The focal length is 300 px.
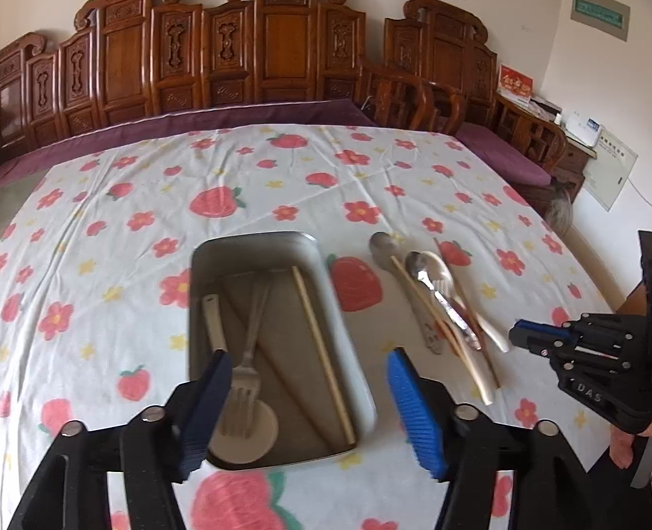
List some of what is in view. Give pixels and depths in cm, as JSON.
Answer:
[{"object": "fork", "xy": [245, 376], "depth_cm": 21.9}, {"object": "grey rectangular box", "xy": [286, 328], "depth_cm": 27.9}, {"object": "cream spoon", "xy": [243, 439], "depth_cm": 18.5}, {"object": "tablecloth", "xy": [116, 220], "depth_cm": 36.2}]

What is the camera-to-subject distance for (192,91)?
101.0 cm

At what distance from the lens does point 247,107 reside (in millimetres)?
1054

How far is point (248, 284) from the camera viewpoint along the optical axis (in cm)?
30.9

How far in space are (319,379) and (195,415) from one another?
186mm

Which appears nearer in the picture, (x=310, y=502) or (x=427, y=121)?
(x=310, y=502)

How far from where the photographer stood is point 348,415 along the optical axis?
8.88 inches

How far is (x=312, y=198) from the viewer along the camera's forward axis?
43.6 centimetres

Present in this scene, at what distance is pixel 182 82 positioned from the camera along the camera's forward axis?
38.26 inches

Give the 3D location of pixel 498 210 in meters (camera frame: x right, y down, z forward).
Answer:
(0.333, -0.108, 0.505)

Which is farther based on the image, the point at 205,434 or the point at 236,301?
the point at 236,301

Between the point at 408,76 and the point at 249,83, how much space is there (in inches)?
25.88

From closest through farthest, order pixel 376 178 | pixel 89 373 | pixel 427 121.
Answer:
1. pixel 89 373
2. pixel 376 178
3. pixel 427 121

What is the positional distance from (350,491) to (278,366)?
0.411ft

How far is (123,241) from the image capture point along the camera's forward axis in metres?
0.335

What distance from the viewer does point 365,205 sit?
0.440 m

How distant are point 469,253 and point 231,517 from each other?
418 mm

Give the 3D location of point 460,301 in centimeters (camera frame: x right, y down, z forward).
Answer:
(16.0, 4.2, 32.9)
